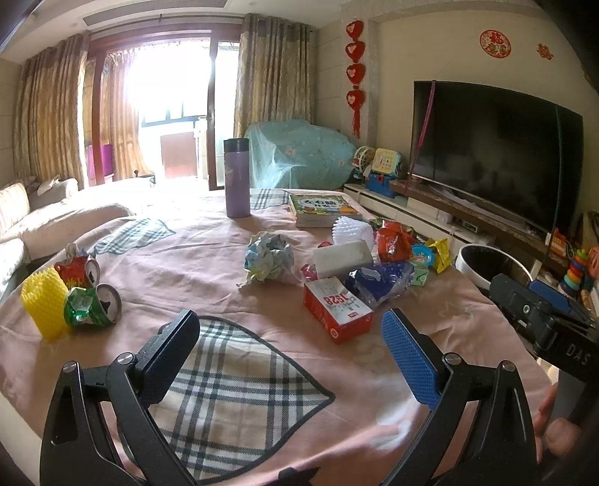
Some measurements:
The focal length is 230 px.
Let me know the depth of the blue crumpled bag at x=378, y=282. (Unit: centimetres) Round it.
26 cm.

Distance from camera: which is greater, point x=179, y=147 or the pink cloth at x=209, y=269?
Point x=179, y=147.

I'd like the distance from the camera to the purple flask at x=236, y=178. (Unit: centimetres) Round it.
52 cm.

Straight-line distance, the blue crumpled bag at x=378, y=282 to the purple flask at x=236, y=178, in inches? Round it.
16 in.

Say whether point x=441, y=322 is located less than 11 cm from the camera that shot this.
No.

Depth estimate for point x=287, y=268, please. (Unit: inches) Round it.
13 in.

